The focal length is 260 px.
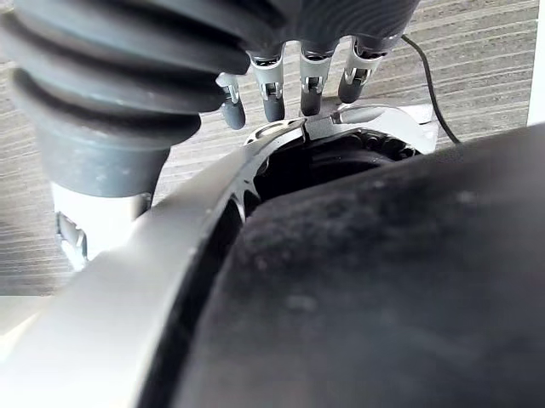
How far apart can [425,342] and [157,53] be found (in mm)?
48

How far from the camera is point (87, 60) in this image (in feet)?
0.116

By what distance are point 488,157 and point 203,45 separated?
0.046 meters

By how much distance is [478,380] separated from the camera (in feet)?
0.073

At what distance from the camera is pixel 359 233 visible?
3.6 cm

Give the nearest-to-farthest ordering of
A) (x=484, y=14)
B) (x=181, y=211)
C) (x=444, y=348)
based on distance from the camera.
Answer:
(x=444, y=348) < (x=181, y=211) < (x=484, y=14)

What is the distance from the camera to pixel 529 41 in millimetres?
523

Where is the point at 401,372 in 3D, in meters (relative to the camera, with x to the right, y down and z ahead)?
(0.013, 0.015, 0.024)

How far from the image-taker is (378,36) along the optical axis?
2.56 inches

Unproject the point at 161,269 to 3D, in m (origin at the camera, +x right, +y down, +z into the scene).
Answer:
(-0.015, 0.008, 0.037)

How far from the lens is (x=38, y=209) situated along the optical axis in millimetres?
780

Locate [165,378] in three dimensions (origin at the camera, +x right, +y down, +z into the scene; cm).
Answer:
(-1.1, 1.8, 2.8)

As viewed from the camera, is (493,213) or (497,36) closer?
(493,213)

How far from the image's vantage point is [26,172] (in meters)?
0.745

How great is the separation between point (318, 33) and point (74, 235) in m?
0.093

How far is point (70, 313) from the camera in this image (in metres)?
0.036

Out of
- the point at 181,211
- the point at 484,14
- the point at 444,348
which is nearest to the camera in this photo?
the point at 444,348

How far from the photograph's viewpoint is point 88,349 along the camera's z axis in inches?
1.20

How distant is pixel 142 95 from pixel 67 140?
1.7 centimetres

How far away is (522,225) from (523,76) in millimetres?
799

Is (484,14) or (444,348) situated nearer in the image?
(444,348)

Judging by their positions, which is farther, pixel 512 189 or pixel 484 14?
pixel 484 14
